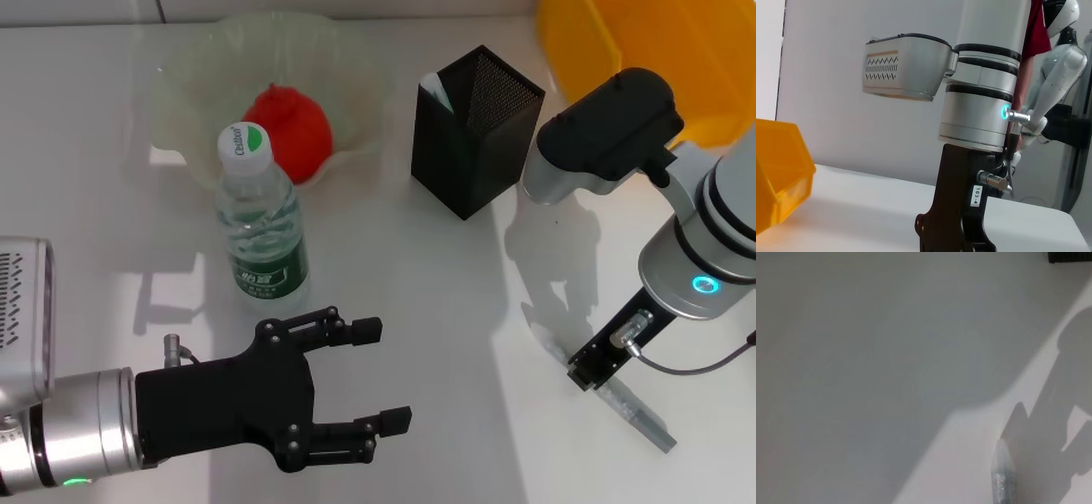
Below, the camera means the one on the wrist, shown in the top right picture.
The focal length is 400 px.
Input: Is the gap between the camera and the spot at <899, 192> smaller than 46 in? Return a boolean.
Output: True
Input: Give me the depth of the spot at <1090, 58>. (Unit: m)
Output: Roughly 1.922 m
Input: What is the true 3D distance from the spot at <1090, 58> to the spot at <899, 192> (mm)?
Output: Roughly 1536 mm
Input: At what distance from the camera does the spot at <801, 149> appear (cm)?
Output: Roughly 53.3 cm
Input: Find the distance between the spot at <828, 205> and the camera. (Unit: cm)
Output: Roughly 58.5 cm
